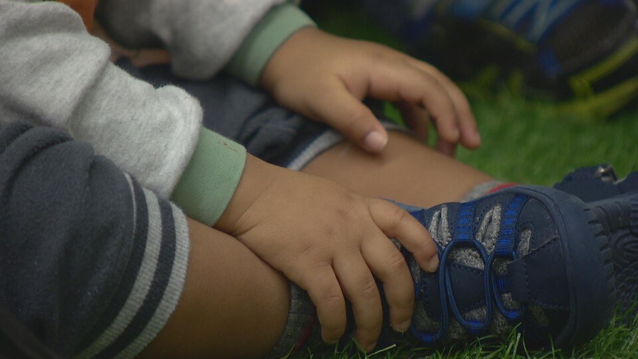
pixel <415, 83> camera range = 66 centimeters
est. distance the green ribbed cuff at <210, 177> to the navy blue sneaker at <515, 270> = 15 centimeters
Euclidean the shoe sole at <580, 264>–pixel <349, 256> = 11 centimeters
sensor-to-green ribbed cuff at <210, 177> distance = 53 centimeters
